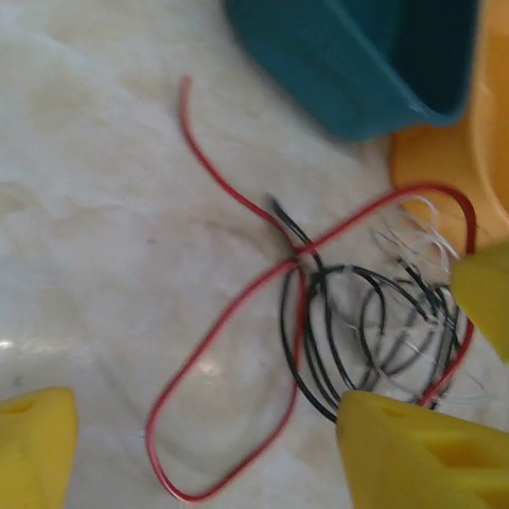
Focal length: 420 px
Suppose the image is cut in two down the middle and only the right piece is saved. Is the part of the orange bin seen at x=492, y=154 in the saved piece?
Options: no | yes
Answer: yes
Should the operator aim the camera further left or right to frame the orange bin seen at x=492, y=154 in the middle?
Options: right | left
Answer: right
